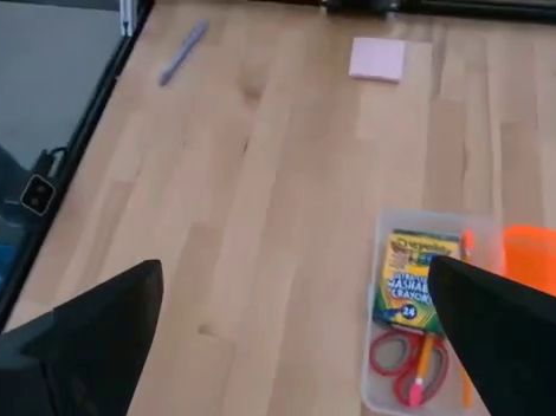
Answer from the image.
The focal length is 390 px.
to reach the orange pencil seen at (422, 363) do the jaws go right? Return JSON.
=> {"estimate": true}
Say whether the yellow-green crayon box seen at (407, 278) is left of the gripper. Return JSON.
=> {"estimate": false}
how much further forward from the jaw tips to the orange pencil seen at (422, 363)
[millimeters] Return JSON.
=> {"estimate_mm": 215}
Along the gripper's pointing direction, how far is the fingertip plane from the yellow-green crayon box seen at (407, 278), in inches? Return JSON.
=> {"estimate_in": 10.1}
